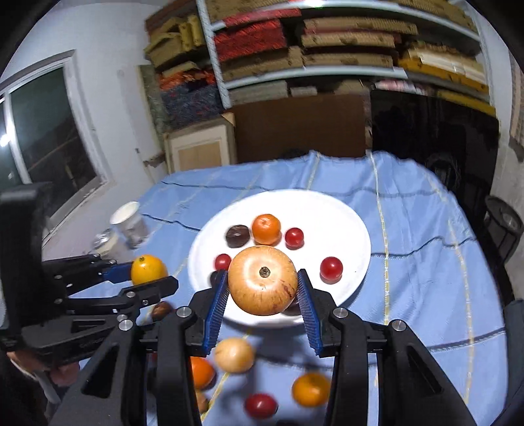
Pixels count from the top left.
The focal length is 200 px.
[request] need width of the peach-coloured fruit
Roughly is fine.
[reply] approx. 0.04 m
